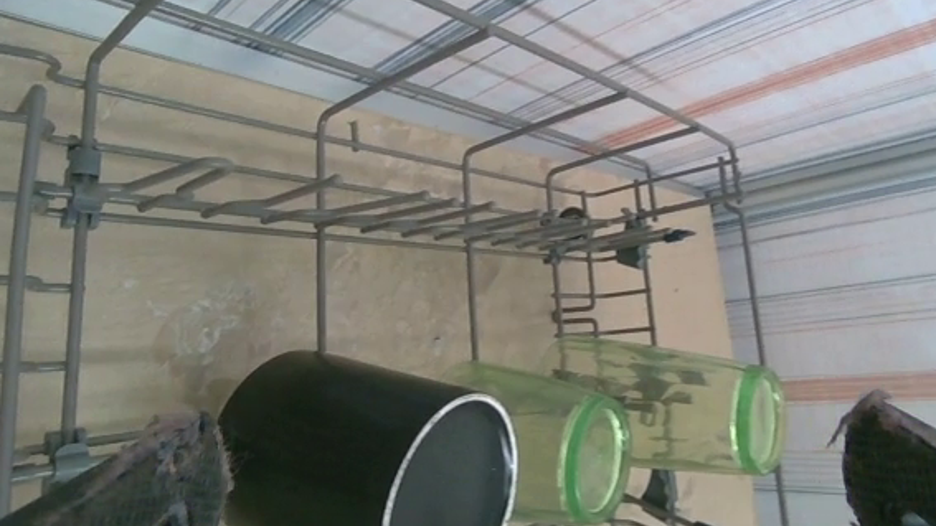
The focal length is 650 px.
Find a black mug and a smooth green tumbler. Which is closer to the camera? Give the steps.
Black mug: at (375, 474), depth ~ 21.3 cm
Smooth green tumbler: at (702, 413), depth ~ 37.4 cm
Depths: 21.3 < 37.4
Closer: black mug
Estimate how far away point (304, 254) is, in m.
0.37
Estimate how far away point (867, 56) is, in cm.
50.1
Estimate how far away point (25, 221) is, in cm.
24.5
